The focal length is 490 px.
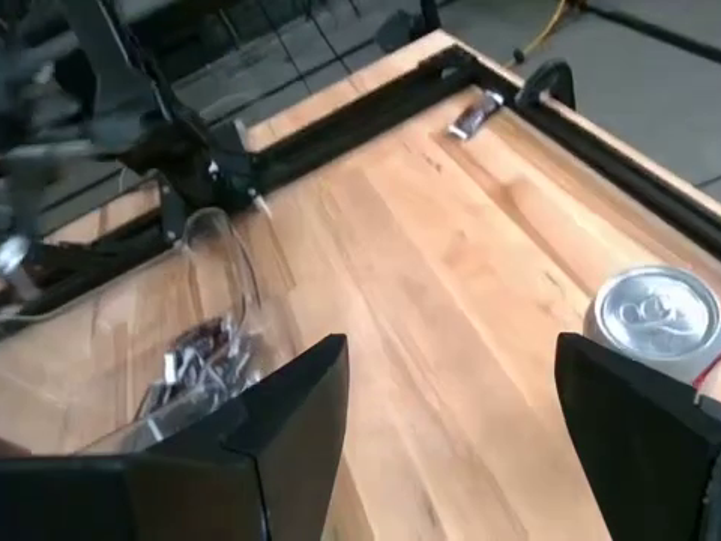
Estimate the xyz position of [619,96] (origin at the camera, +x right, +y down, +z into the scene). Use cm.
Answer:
(99.3, -66.7, 176.0)

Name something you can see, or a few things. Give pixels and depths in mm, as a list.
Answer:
- can (661, 325): 208 mm

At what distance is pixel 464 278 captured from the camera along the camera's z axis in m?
0.425

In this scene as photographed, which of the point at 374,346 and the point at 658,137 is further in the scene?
the point at 658,137

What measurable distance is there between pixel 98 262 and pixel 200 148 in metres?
0.186

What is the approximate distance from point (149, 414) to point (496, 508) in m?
0.305

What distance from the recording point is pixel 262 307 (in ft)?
1.637

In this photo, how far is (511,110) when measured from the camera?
1.809ft

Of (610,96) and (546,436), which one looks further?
(610,96)

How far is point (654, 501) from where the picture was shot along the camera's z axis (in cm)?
6.6

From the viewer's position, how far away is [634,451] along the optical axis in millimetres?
71

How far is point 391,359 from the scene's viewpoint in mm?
402

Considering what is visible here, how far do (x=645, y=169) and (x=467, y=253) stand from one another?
175mm

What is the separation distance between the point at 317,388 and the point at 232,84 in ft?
11.088

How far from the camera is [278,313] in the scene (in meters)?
0.484

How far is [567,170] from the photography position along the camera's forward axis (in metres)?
0.460

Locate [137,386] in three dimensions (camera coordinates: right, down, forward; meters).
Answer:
(-0.212, 0.112, 0.491)

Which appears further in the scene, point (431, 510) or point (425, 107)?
point (425, 107)
